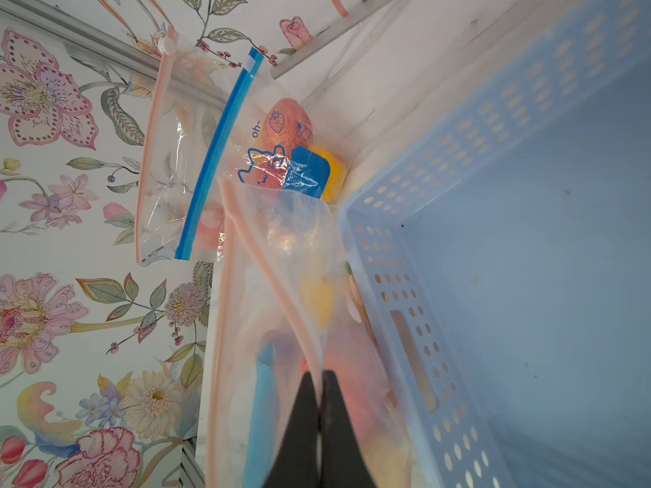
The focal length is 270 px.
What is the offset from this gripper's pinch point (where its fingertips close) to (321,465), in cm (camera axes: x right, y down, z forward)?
(0.2, -0.2, -3.5)

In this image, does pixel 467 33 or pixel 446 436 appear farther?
pixel 467 33

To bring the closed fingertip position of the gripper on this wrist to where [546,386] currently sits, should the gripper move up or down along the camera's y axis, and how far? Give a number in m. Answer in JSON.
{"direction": "down", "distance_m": 0.047}

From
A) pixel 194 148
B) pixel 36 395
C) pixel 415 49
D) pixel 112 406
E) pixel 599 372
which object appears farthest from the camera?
pixel 112 406

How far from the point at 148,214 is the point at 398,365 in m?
0.315

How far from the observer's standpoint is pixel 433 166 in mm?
226

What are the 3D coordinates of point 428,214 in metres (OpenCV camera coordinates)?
(0.100, -0.028, 0.270)

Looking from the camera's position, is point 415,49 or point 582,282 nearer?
point 582,282

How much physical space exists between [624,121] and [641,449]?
0.189 metres

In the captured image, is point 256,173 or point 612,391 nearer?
point 612,391

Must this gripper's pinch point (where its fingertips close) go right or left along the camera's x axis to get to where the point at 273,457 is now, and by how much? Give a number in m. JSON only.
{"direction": "left", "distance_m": 0.020}

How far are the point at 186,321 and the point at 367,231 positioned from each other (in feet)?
1.780

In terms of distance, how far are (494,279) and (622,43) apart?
15.8cm

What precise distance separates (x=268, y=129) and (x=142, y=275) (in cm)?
44.5

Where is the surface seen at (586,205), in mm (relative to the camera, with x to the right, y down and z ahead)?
(180, -25, 193)

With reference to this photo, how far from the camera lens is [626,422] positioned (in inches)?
6.96

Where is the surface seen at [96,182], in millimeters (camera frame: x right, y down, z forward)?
(-432, -108, 495)

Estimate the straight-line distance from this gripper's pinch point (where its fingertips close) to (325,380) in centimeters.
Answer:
1.2

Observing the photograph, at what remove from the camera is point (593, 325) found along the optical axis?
188 millimetres

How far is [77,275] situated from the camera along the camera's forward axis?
480 mm

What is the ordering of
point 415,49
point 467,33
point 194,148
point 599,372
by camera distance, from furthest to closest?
point 194,148 > point 415,49 > point 467,33 > point 599,372

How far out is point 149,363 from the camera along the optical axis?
571 millimetres

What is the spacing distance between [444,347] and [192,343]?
0.581 m

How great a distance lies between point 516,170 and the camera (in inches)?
8.77

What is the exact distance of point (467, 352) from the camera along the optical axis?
23.9 cm

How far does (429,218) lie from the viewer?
270 millimetres

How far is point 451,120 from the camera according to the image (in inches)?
7.31
